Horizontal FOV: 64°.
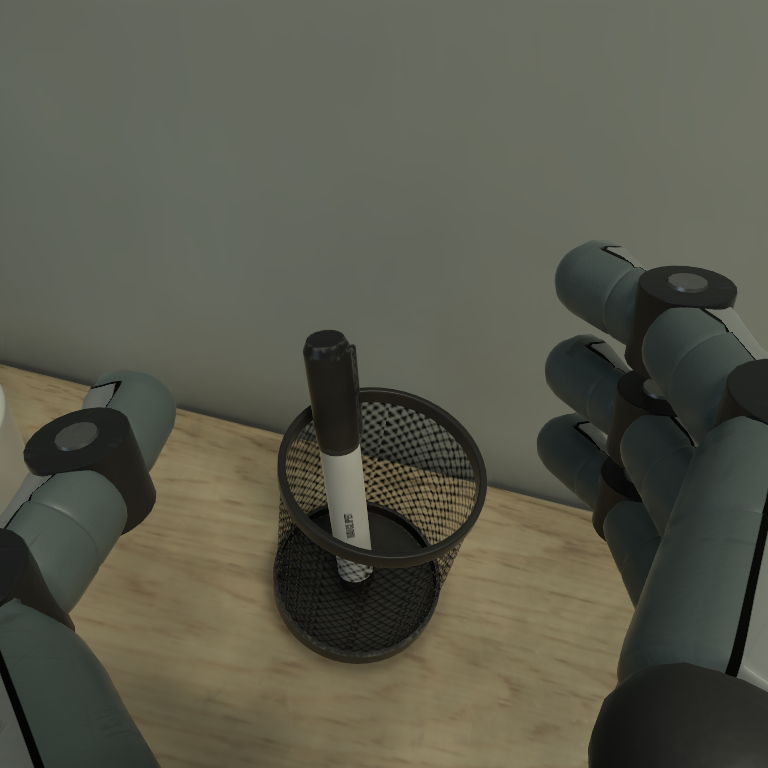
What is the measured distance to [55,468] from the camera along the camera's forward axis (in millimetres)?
94

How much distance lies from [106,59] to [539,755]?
1.094ft

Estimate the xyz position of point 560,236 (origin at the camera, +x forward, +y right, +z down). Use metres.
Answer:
(0.249, 0.071, -0.060)

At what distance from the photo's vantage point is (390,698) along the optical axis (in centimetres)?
27.3

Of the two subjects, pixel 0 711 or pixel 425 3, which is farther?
pixel 425 3

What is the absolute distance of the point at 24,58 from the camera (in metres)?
0.242

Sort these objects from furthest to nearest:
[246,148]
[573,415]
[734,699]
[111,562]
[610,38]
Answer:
[111,562] > [246,148] > [610,38] > [573,415] > [734,699]

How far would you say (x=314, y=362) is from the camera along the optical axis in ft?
0.737

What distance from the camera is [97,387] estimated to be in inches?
4.48

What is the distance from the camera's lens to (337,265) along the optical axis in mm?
280

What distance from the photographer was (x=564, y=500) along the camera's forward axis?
14.31 inches

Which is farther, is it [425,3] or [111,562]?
[111,562]

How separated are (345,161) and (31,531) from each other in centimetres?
19.7

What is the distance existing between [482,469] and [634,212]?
0.115 meters

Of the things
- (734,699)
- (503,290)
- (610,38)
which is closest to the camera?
(734,699)

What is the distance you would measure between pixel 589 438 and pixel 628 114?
145 mm

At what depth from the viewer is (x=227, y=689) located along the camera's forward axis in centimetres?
26.5

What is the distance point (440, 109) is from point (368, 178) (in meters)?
0.040

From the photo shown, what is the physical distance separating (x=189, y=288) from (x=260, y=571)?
0.474ft

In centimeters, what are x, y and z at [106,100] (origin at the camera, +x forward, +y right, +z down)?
(24.7, -11.1, -11.4)

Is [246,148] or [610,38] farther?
[246,148]

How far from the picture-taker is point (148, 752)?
65mm

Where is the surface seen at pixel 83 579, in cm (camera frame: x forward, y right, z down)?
(8.9, -4.3, 2.8)
